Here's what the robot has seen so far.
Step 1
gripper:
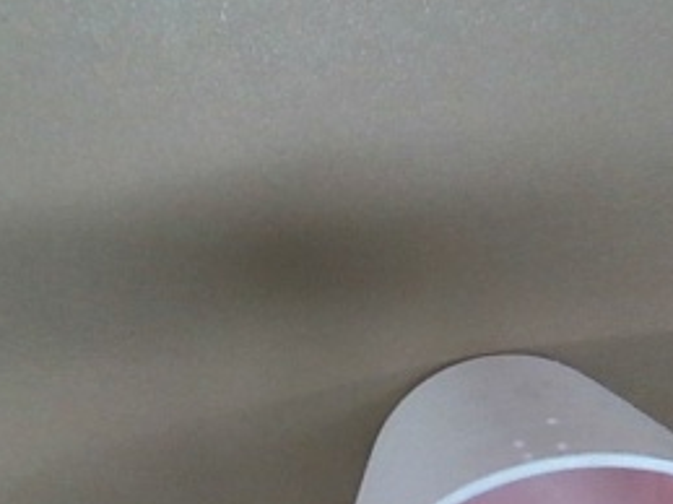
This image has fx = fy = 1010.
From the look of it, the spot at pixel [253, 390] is 208 mm from the camera.
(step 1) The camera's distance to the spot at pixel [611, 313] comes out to 204 mm.
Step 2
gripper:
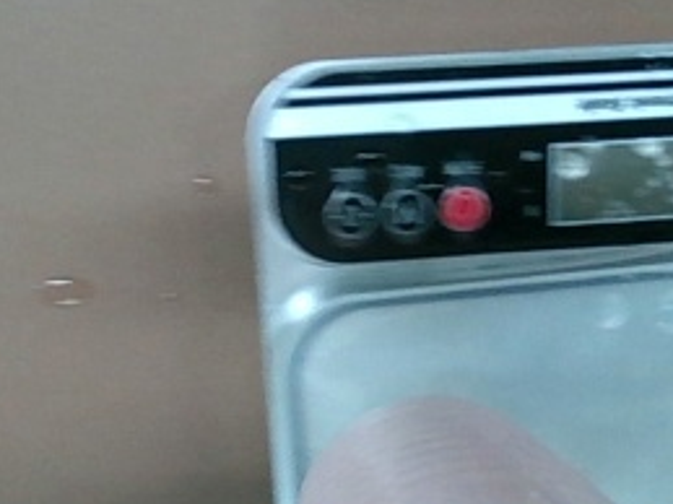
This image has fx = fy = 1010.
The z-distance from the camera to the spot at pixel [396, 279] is 254 mm.
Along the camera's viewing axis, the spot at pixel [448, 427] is 221 mm out.
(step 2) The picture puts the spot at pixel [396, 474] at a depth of 188 mm.
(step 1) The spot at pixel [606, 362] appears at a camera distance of 206 mm.
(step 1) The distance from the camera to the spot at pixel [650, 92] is 196 mm.
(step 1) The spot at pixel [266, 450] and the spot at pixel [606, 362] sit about 73 mm from each other.
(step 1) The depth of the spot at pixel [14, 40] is 194 mm.
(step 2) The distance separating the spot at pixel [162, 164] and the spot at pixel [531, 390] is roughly 116 mm.
